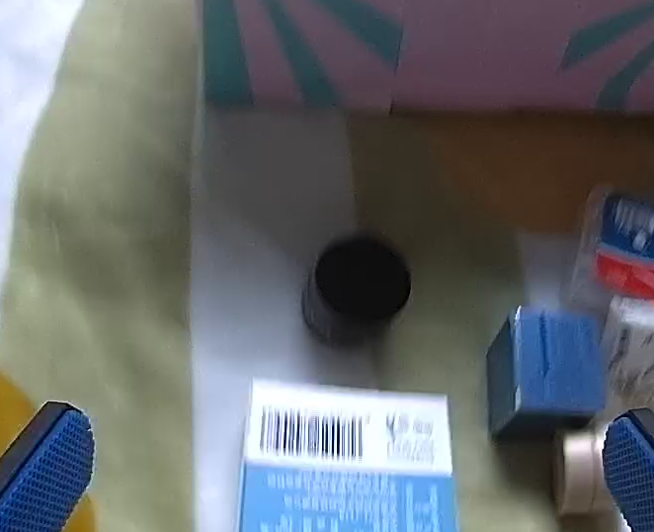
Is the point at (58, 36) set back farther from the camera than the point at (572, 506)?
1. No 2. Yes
2.
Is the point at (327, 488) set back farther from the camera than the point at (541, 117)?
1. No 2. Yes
1.
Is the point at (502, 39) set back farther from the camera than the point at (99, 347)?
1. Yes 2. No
1.
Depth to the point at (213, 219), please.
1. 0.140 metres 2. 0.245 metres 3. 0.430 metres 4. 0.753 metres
2.
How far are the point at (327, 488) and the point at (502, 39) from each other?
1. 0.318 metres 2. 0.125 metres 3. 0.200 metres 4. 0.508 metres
3.
